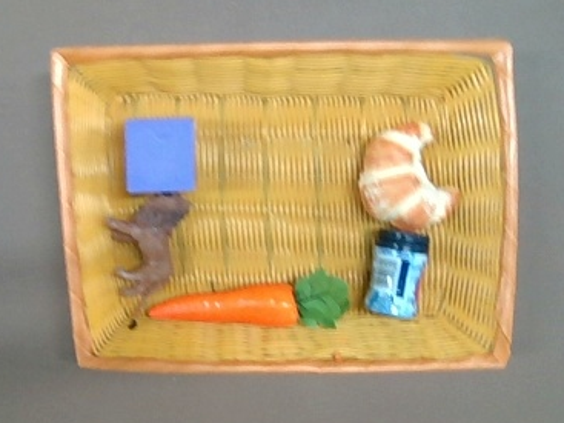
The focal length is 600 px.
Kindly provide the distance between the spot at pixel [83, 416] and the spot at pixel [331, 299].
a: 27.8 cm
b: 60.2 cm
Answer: a
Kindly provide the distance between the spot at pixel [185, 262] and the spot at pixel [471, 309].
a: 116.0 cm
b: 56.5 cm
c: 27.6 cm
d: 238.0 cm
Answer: c
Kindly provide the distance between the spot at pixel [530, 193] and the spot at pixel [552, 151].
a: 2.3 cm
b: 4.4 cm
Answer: b
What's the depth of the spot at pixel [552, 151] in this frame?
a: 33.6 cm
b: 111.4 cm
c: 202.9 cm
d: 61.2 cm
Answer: d
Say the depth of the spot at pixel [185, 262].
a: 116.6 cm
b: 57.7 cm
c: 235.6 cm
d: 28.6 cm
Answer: b
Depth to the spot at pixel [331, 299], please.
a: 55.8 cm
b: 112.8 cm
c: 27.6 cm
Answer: a
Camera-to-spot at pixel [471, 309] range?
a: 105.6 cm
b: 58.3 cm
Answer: b
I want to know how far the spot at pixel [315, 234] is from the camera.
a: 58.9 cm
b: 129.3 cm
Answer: a
